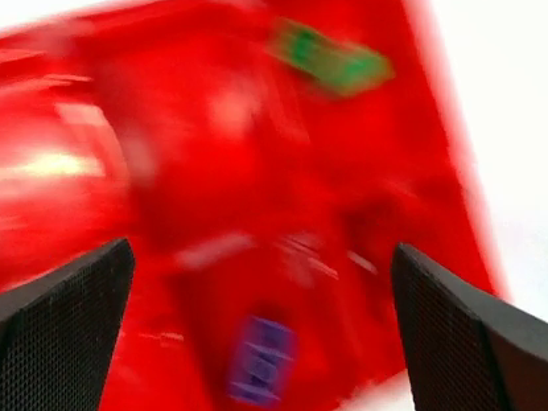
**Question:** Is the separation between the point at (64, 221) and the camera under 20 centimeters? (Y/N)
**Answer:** N

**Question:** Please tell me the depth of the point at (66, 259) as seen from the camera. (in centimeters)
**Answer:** 37.6 centimeters from the camera.

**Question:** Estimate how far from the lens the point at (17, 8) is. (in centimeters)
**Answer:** Somewhere near 35.6 centimeters.

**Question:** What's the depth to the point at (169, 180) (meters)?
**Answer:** Maybe 0.394 meters.

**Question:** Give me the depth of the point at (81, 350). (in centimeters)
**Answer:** Estimated at 11.5 centimeters.

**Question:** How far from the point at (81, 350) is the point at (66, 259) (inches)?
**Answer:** I get 11.1 inches.

